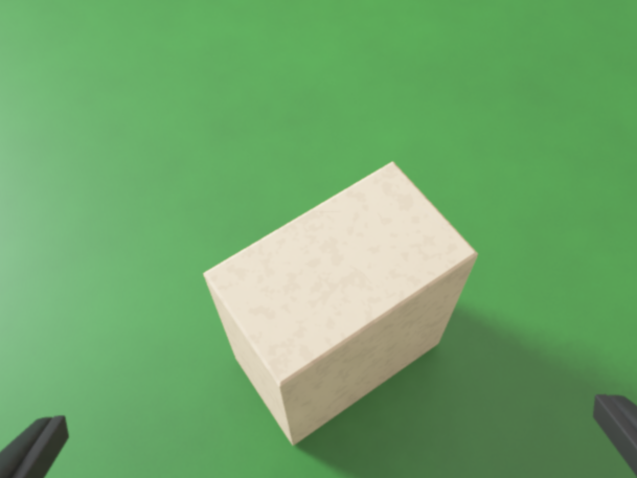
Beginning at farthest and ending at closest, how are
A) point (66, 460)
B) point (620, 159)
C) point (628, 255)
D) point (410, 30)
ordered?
point (410, 30), point (620, 159), point (628, 255), point (66, 460)

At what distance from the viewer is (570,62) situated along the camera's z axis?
31.6 cm

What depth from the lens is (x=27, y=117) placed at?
0.994 feet

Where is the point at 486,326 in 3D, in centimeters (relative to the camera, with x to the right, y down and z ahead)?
(6.6, 3.4, 24.9)

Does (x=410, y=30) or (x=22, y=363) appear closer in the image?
(x=22, y=363)

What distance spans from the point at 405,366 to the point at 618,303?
0.090 meters

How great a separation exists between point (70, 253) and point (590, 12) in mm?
283

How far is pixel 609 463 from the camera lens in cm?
22.4

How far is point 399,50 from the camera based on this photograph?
12.65 inches

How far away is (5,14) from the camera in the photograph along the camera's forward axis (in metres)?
0.337

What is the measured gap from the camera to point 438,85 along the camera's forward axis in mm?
310

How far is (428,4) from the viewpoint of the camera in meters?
0.337

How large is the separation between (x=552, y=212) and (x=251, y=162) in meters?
0.134

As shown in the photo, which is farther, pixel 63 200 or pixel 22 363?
pixel 63 200

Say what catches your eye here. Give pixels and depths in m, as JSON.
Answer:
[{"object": "box", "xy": [341, 298], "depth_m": 0.174}]

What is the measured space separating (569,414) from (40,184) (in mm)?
239

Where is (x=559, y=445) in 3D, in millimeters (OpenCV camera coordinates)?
(86, 73, 227)

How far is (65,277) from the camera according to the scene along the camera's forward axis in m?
0.262
